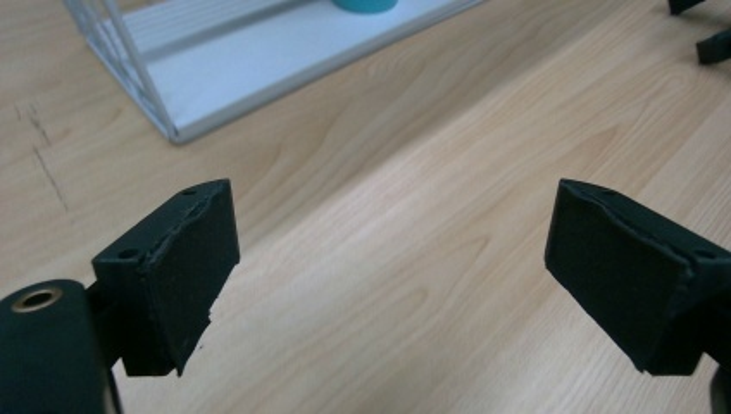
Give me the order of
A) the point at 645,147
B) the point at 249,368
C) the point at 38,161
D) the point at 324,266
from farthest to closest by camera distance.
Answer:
1. the point at 645,147
2. the point at 38,161
3. the point at 324,266
4. the point at 249,368

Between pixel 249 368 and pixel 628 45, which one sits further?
pixel 628 45

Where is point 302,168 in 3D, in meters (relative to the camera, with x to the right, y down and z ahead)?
(-0.039, -0.024, 0.229)

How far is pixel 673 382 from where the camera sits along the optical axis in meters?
0.167

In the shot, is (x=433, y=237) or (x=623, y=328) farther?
(x=433, y=237)

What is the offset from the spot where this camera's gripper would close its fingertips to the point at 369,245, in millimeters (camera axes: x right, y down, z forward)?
(-8, 19, 89)

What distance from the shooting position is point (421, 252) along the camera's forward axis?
0.655 feet

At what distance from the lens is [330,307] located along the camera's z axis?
0.180m

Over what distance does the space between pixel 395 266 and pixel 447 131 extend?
4.29 inches

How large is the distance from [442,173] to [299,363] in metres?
0.136

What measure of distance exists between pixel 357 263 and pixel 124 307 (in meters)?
0.135

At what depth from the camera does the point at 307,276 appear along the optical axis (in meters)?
0.189

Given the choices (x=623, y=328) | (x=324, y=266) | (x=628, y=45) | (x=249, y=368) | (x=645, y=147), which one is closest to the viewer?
(x=623, y=328)

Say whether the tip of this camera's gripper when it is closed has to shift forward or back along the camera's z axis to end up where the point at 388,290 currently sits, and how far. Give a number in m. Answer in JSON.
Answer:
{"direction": "forward", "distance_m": 0.075}

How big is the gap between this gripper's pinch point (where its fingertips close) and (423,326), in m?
0.087

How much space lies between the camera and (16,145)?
0.230 meters

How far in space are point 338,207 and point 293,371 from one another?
3.51 inches

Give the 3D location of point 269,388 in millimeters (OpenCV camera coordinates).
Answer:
(-41, 77, 158)

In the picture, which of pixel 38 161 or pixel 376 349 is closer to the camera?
pixel 376 349

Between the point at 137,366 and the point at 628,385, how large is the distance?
192 mm

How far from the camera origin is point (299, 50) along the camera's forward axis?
0.279 metres

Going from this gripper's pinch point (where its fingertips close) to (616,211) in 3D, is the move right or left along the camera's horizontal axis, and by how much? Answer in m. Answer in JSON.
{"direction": "right", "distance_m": 0.042}

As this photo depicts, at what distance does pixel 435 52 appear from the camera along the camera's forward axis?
12.22 inches

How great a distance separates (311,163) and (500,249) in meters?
0.122

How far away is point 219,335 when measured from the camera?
0.557 ft

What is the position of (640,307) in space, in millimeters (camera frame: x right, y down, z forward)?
(53, 19, 71)

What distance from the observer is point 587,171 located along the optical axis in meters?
0.239
